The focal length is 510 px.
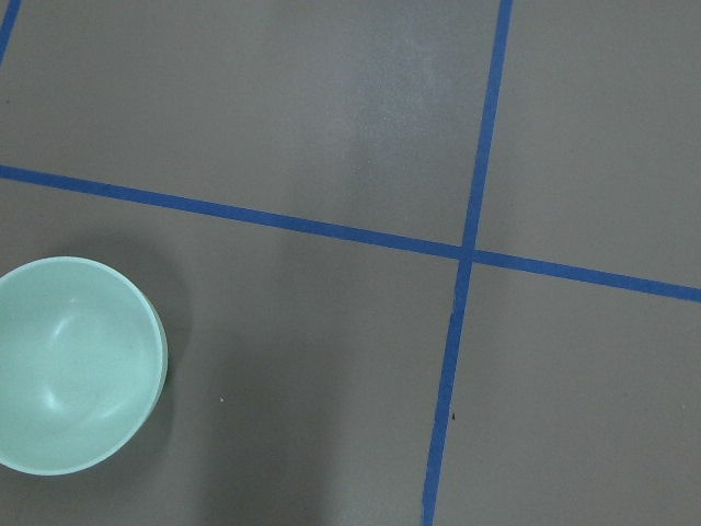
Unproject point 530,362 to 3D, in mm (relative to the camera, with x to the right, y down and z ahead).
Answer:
(132, 74, 371)

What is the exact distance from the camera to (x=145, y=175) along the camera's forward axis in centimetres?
39.2

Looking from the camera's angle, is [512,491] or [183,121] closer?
[512,491]

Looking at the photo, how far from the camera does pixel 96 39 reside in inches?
16.07

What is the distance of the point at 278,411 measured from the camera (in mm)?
366

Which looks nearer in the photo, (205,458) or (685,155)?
(205,458)

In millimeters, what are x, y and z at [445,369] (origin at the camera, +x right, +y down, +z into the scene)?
(69, 80, 370)

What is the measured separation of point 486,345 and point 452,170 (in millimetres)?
136

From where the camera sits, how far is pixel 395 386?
0.37m

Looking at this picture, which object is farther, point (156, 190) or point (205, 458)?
point (156, 190)

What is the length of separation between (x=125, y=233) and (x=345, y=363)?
0.637 feet

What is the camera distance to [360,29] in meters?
0.41

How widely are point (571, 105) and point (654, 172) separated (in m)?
0.08

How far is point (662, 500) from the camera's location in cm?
35.6

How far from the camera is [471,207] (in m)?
0.39

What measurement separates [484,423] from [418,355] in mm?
67

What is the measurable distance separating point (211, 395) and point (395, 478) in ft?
0.48

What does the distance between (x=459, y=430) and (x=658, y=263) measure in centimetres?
19.6

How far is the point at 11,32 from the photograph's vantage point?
0.41 metres

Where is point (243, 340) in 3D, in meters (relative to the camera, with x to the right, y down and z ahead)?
(-0.079, 0.059, 0.374)

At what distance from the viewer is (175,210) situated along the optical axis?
0.39 m
